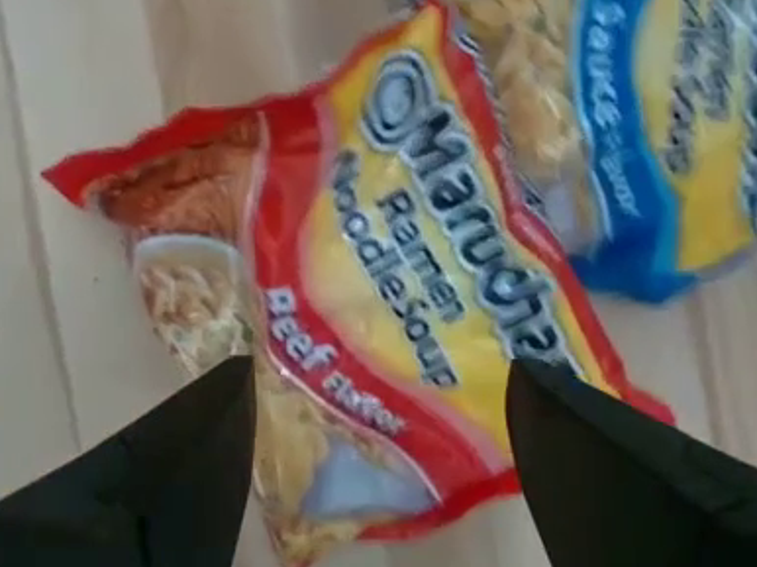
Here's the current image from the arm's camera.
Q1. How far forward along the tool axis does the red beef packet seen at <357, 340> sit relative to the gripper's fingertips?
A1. Approximately 4.5 centimetres

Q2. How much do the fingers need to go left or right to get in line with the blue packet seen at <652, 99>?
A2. 7.8 centimetres right

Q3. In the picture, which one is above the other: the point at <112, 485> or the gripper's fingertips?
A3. The gripper's fingertips

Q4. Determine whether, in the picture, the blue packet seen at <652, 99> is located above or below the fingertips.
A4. Above

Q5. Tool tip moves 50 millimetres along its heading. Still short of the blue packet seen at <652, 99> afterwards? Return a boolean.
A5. True

